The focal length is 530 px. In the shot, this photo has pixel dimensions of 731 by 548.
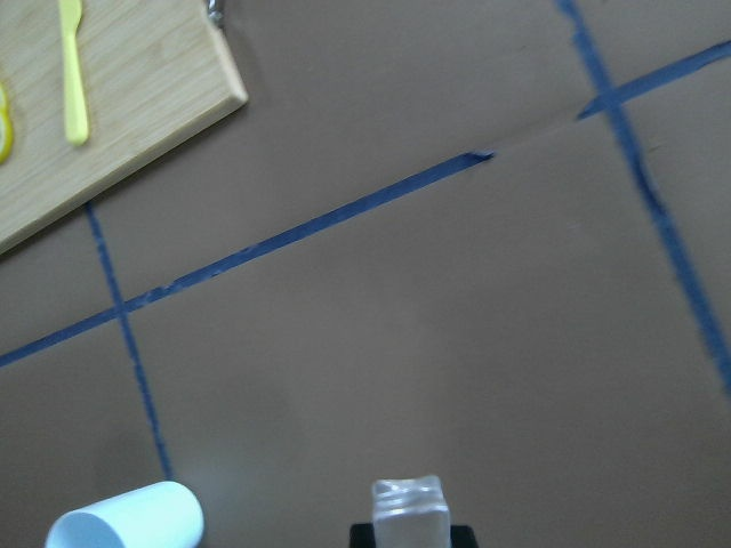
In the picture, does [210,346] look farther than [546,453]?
Yes

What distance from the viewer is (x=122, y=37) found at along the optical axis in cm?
41.6

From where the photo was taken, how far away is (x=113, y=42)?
419mm

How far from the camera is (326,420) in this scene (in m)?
0.374

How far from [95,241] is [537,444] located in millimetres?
378

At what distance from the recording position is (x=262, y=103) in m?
0.392

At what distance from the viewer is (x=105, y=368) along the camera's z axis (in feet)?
1.447

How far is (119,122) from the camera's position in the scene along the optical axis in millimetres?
416

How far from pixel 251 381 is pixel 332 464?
0.278 feet

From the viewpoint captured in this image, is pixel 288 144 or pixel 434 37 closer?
pixel 434 37

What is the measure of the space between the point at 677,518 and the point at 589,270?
0.150 metres

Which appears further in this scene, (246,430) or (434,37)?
(246,430)

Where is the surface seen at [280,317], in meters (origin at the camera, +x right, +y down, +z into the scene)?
(-0.063, 0.033, 0.386)

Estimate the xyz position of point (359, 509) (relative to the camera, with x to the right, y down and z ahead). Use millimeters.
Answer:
(-5, 165, 366)

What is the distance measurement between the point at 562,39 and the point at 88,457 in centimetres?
48.2

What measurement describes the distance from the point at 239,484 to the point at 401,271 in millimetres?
205

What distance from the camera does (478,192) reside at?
33.9 centimetres

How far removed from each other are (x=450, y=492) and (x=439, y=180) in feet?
0.670

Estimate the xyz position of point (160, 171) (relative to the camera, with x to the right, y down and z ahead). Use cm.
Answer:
(-16.5, -8.0, 42.3)

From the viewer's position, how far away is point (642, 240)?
0.307 m

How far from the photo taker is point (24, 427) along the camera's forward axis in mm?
472

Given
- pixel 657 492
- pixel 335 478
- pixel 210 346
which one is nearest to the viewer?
pixel 657 492

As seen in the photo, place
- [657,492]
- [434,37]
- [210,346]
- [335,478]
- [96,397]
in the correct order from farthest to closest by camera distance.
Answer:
[96,397] → [210,346] → [335,478] → [434,37] → [657,492]
